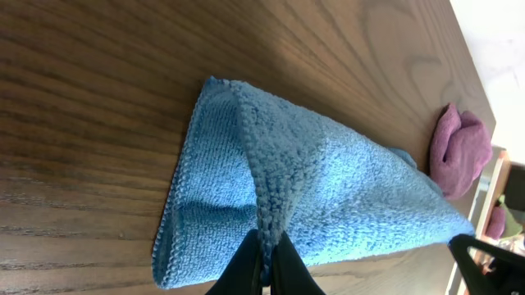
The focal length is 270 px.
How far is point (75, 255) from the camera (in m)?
0.105
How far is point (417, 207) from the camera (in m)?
0.209
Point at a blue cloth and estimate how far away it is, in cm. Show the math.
Pixel: (329, 188)
Opposite edges: (289, 101), (314, 264)
Size in pixels = √((314 - 289)² + (264 - 101)²) = 165 px
Actual size ≈ 9.2 cm
Depth = focal length · actual size / size in pixels = 270 · 9.2 / 165 = 15.1 cm
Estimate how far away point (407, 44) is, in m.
0.263
